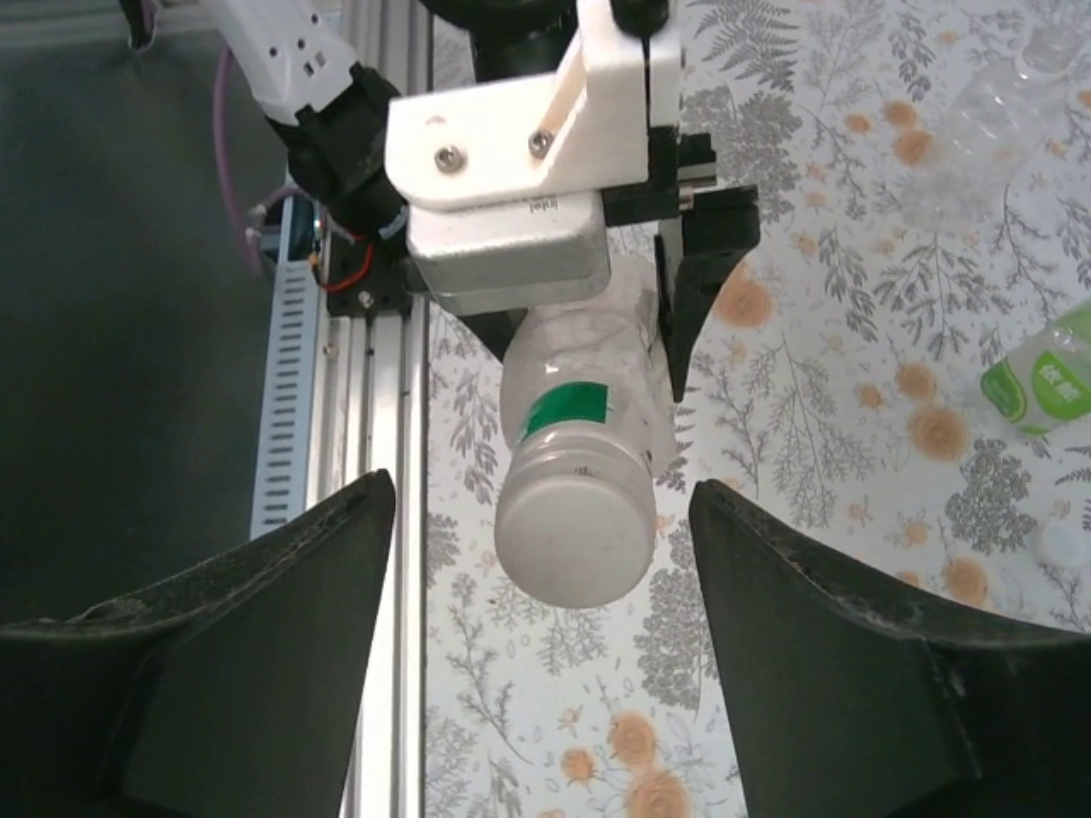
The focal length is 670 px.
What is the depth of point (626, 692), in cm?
44.3
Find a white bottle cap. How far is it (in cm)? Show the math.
Location: (577, 498)
Edge pixels: (564, 605), (588, 438)
Size in the image = sqrt((588 - 564)**2 + (605 - 438)**2) = 169 px
Real size ~ 4.2 cm
Depth = focal length * real size / size in the image = 670 * 4.2 / 169 = 16.7 cm
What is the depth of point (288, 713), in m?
0.090
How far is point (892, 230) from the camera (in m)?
0.553
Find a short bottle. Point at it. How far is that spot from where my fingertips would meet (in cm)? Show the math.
Where the fingertips would meet: pixel (540, 492), depth ~ 14.9 cm
Short bottle: pixel (585, 387), depth ~ 20.0 cm
Ahead = object depth - fingertip depth = 20.0 - 14.9 = 5.1 cm
Right of the fingertips ~ 1.3 cm
Down from the fingertips ~ -2.5 cm
Total distance = sqrt(ahead**2 + right**2 + down**2) = sqrt(5.1**2 + 1.3**2 + (-2.5)**2) = 5.8 cm
